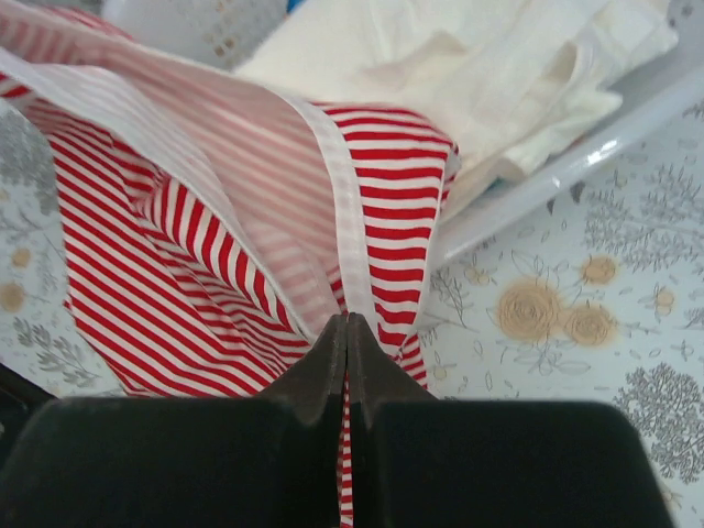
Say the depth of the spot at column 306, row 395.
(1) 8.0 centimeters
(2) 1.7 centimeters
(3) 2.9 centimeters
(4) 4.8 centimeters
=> (1) 8.0 centimeters
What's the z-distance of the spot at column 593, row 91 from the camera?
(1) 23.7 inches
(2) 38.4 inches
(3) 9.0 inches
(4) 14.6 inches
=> (3) 9.0 inches
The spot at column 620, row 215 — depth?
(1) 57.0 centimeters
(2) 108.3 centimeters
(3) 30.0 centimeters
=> (3) 30.0 centimeters
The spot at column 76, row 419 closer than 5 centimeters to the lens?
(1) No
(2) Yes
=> (2) Yes
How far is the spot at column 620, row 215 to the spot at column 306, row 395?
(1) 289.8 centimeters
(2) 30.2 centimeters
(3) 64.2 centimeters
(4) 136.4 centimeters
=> (2) 30.2 centimeters
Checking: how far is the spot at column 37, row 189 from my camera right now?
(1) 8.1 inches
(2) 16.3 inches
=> (2) 16.3 inches
